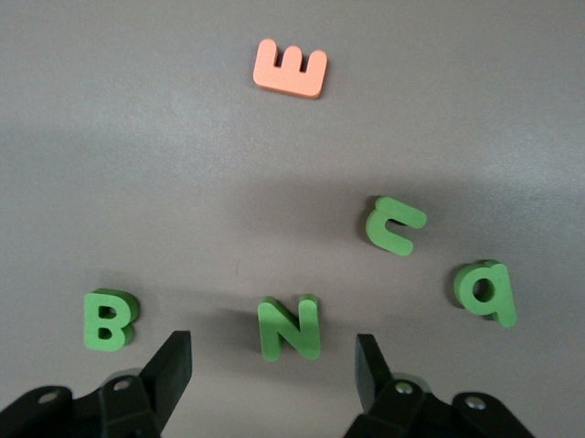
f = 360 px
distance from camera to the spot at pixel (301, 246): 17.9 centimetres
distance from camera to the spot at pixel (559, 199): 16.9 centimetres
distance from camera to the spot at pixel (224, 129): 17.2 centimetres
distance from camera to the spot at pixel (177, 417): 19.6 centimetres
distance from camera to the spot at pixel (513, 146): 16.6 centimetres
distance from camera to the spot at pixel (26, 138): 17.7 centimetres
real distance the spot at pixel (177, 417) to the spot at pixel (301, 246): 12.0 centimetres
the spot at pixel (208, 82) distance from lens: 16.9 centimetres
